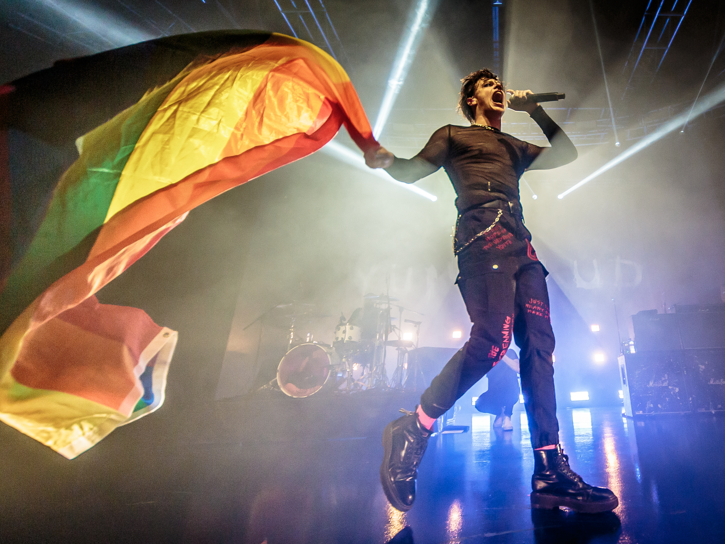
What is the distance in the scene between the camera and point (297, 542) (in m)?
0.83

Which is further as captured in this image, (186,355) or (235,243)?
(235,243)

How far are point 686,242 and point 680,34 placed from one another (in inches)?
154

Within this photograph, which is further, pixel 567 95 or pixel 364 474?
pixel 567 95

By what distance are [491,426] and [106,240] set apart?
3.71 m

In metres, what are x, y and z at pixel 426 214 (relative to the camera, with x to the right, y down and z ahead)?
(1.60, -1.44, 8.62)

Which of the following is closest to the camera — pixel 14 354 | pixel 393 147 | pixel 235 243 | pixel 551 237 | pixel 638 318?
pixel 14 354

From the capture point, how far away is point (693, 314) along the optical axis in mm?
4236

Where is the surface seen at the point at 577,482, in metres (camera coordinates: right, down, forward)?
(0.63, 0.62, 1.01)

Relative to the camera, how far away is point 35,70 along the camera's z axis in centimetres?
176

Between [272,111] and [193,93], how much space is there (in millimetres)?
300

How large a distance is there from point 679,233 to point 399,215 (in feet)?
18.4

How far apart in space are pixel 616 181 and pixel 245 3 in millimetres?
8133

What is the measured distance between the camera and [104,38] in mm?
2320

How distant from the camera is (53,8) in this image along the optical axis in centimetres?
193

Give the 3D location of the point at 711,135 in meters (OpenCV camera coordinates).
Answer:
(6.13, -2.39, 6.08)

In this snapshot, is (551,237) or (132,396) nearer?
(132,396)

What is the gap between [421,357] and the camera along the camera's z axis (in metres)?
4.60

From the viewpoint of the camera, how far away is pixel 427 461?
5.85 ft

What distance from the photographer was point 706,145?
619 centimetres

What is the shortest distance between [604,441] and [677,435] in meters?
0.61

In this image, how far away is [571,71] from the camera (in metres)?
5.27

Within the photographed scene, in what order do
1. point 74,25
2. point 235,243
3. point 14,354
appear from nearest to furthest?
point 14,354
point 74,25
point 235,243
